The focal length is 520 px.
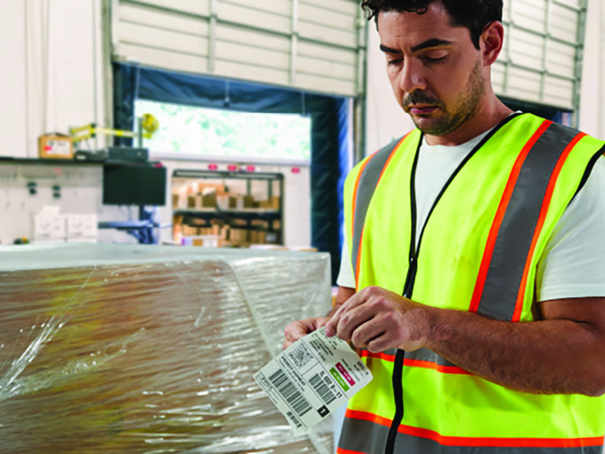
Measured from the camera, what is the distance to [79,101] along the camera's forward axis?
4.58 m

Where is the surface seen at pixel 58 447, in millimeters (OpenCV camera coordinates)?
(-696, 630, 1531)

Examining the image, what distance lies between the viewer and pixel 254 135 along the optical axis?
6.90 m

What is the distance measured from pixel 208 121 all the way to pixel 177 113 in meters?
0.39

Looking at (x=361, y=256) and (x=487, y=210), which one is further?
(x=361, y=256)

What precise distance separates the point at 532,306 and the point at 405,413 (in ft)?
0.99

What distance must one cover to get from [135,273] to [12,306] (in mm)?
330

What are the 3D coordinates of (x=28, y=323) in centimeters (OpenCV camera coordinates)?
(-74, 26, 147)

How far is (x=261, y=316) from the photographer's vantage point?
1.90 meters

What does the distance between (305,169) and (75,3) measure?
3346 millimetres

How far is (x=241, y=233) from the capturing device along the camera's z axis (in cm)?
694

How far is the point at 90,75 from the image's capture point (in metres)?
4.63

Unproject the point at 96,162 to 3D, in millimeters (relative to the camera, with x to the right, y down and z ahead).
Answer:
(-1685, -530, 4368)

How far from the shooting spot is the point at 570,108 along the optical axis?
8.50m

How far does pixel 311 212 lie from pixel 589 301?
5934 mm

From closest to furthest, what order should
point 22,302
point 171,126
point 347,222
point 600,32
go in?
point 347,222
point 22,302
point 171,126
point 600,32

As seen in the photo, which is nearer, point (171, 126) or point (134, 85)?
point (134, 85)

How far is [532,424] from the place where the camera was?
0.82 metres

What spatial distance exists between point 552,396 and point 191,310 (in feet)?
3.96

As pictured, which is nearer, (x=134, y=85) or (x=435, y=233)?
(x=435, y=233)

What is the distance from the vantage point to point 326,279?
6.92 feet

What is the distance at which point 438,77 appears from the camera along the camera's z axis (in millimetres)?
943

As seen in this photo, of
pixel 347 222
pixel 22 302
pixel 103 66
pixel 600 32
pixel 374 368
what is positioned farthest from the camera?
pixel 600 32
